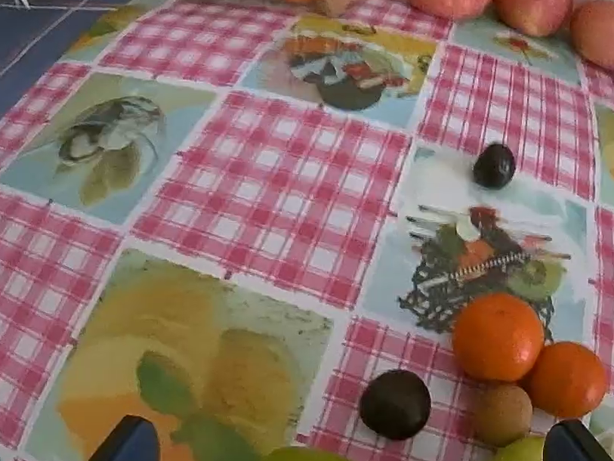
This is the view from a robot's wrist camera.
Real-world size check: the orange at x=496, y=329 or the dark fruit at x=396, y=404, which is smaller?

dark fruit

Should the orange at x=496, y=329 go left or right if it is to be horizontally centred in this photo?

left

Which way across the photo must the dark fruit at x=396, y=404 be dragged so that it reaches the orange at x=496, y=329? Answer right or left.

right

Which way, up or down in the image, would the dark fruit at x=396, y=404 have to slide to end up at the orange at x=496, y=329?

up

